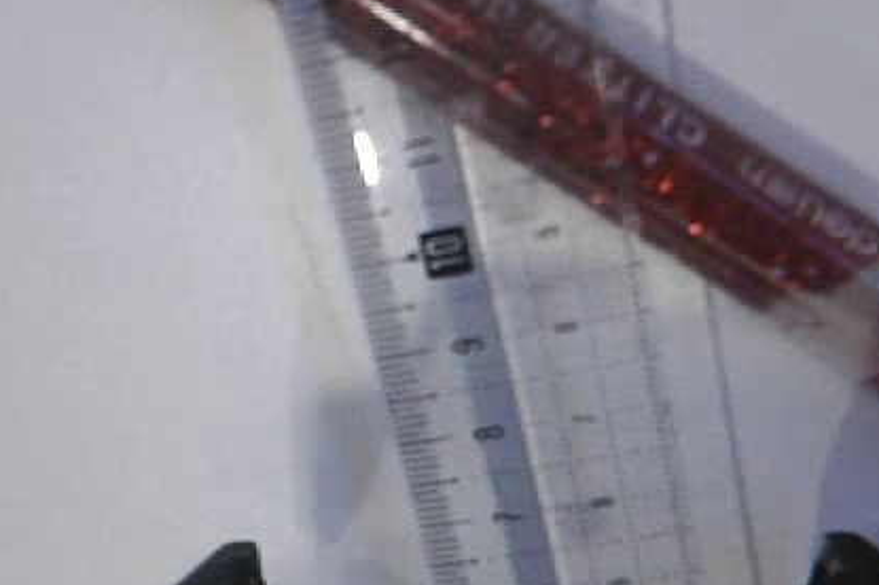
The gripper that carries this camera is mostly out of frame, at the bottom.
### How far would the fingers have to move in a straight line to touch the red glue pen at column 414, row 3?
About 2.5in from the red glue pen at column 414, row 3.

